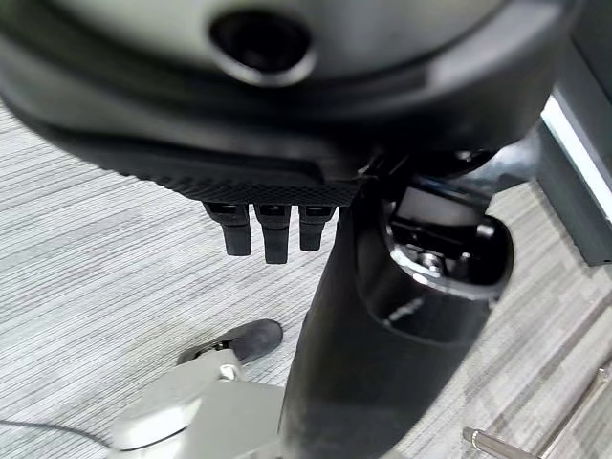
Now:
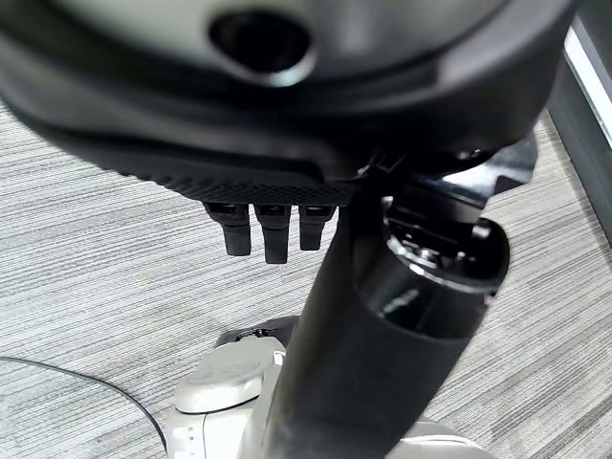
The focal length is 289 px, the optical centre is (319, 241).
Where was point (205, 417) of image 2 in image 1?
[144, 450]
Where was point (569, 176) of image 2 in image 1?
hidden
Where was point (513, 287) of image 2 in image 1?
hidden
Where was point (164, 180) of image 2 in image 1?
on the gripper
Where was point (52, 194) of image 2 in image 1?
out of view
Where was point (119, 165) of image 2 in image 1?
on the gripper
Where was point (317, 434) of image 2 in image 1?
on the gripper
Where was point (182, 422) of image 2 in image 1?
out of view
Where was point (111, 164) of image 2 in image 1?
on the gripper
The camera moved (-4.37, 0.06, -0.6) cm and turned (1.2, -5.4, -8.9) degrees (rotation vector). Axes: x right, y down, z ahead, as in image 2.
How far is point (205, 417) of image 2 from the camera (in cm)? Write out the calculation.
In image 1: (144, 450)
Lens distortion: small
Without the rotation = (144, 450) rotated by (-1.2, 5.4, 8.9) degrees = (148, 421)
Parallax in x = 148 - 205 = -57 px
Pixels from centre = 148 - 319 = -171 px
Depth = (focal length * move right - pixels from centre * move ahead) / parallax = (289 * (-4.37) - (-171) * (-0.6)) / (-57) = (-1262.93 - 102.6) / (-57) = -1365.53 / (-57) = 24.0 cm
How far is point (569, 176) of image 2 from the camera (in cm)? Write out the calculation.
In image 1: hidden, so can't triangulate
Estimated depth ~ 81.4 cm
